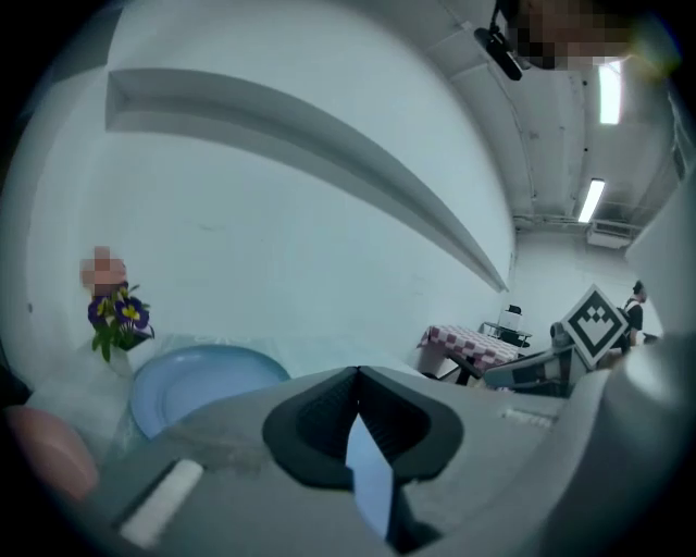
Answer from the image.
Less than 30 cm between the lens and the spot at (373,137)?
no
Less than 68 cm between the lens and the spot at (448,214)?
no
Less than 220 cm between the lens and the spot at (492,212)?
yes
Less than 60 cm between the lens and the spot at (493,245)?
no
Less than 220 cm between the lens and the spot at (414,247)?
yes
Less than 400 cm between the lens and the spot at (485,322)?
yes
